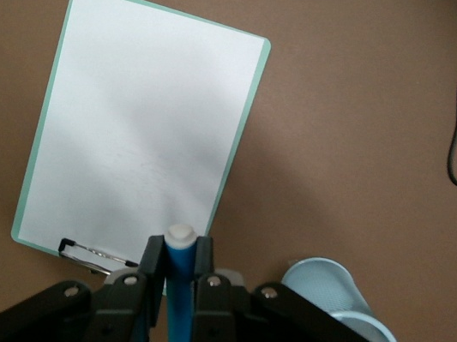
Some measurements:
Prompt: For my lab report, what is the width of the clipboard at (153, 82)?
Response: Around 0.221 m

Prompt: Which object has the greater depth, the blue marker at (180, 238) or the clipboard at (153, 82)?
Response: The clipboard

